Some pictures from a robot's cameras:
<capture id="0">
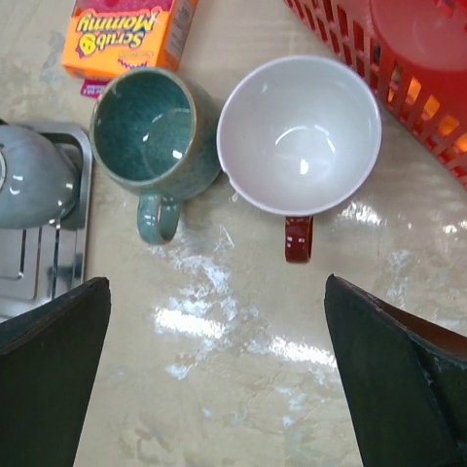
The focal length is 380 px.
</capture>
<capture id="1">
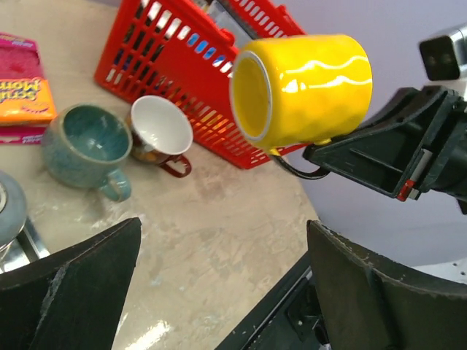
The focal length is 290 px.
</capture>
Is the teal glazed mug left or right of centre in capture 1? left
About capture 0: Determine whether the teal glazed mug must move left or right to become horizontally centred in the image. right
